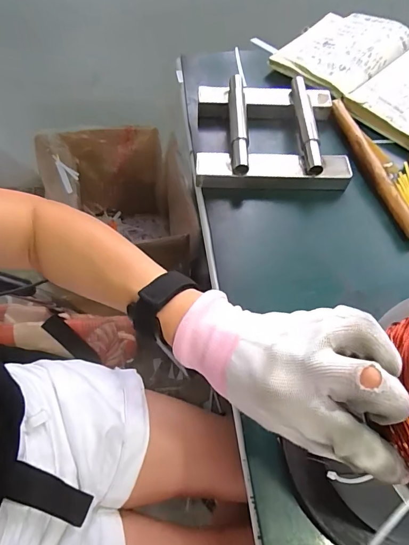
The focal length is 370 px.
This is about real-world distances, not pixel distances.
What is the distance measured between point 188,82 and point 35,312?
1.508 ft

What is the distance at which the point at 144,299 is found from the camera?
0.905 feet

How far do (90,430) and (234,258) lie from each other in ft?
0.921

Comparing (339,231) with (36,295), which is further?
(36,295)

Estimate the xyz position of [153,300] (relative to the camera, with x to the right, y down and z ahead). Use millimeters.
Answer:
(-37, 20, 271)

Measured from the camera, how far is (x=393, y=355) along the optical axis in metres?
0.185

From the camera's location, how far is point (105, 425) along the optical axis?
0.468 meters

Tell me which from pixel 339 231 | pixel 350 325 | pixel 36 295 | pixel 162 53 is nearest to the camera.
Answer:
pixel 350 325

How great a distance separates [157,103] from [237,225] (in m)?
0.855

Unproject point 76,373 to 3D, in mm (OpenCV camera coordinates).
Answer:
(-178, 141, 517)

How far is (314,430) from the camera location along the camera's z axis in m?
0.189

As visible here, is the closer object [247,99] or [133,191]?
[247,99]

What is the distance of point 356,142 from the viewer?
515mm

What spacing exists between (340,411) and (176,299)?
0.138 metres

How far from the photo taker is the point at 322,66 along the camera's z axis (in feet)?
1.909

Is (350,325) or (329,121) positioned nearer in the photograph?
(350,325)

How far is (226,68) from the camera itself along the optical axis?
23.16 inches

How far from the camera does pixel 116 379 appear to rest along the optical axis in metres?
0.535

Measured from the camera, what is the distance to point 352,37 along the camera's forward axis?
0.622 m

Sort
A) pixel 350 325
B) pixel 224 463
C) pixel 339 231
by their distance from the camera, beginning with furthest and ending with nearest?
pixel 224 463, pixel 339 231, pixel 350 325

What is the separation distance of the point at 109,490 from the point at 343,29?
80.1 cm

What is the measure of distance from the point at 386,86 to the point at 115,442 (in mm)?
643

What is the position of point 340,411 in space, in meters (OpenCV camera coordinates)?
(0.069, 0.071, 0.189)
